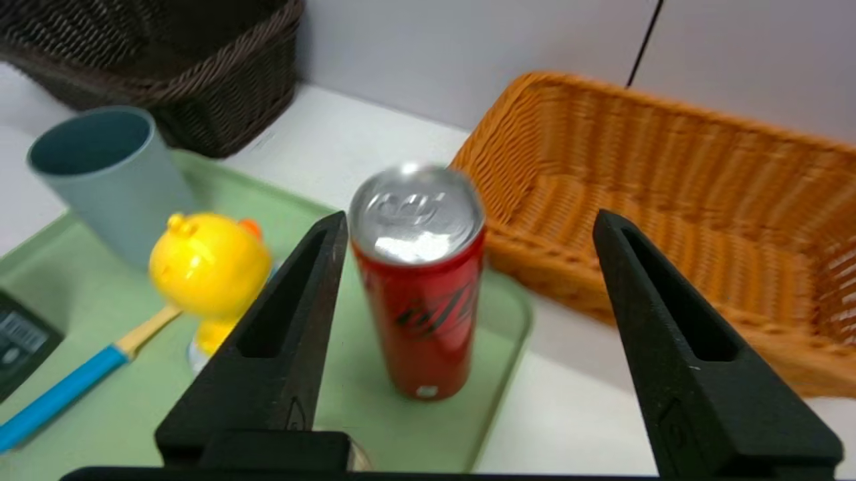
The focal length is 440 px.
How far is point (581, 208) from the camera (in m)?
0.370
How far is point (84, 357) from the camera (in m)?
0.285
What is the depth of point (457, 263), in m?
0.164
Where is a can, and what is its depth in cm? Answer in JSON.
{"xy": [417, 286], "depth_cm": 16.8}
